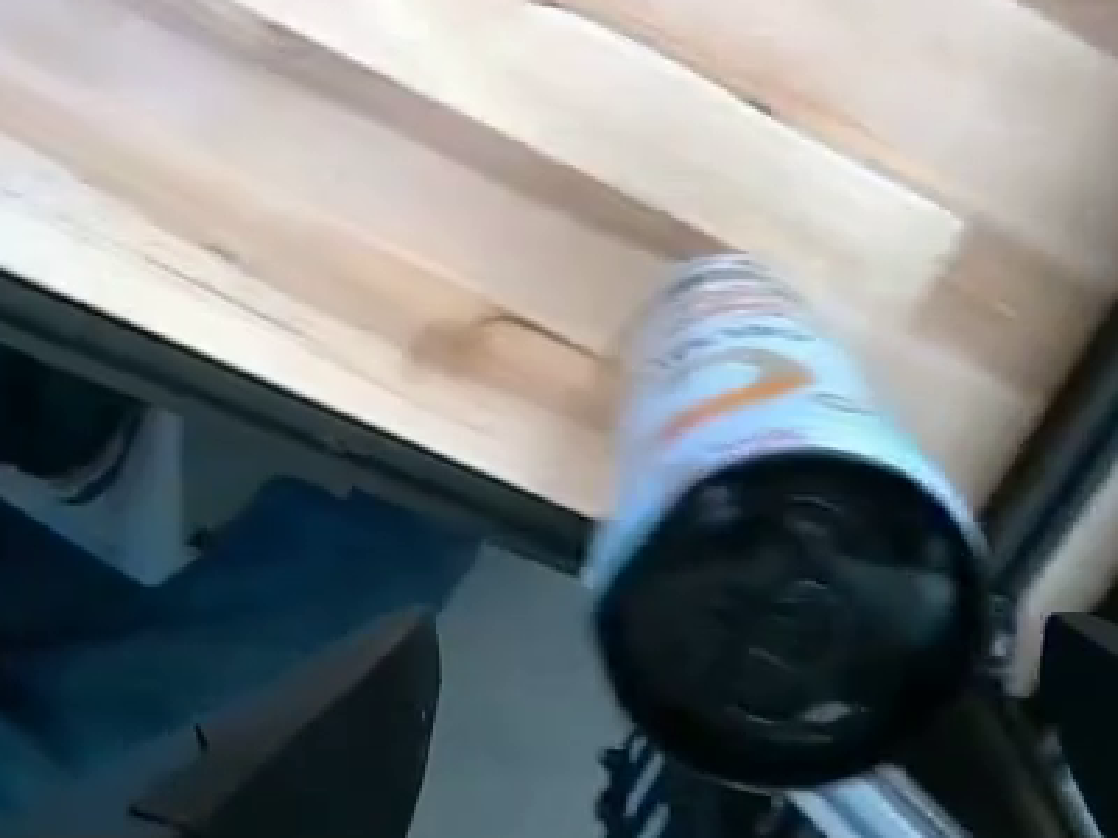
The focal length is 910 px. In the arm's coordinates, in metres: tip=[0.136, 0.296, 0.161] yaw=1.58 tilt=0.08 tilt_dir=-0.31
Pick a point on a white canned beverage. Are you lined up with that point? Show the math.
White canned beverage: at (786, 546)
Spot straight below the gripper: (755, 575)
Error right in the image ≈ 0.004 m
Error up in the image ≈ 0.004 m
Image right, in the arm's axes = (cos(yaw), sin(yaw)) = (cos(1.58), sin(1.58)) = (-0.009, 1.000)
Image up, in the arm's axes = (-sin(yaw), cos(yaw)) = (-1.000, -0.009)
Move = error right × image right + error up × image up = 0.004 × (-0.009, 1.000) + 0.004 × (-1.000, -0.009) = (-0.004, 0.004) m
Target = tip + move = (0.136, 0.296) + (-0.004, 0.004) = (0.132, 0.300) m
Length of the move = √((-0.004)² + 0.004²) = 0.006 m
Lined up (within 0.02 m)? 0.006 < 0.02, so yes
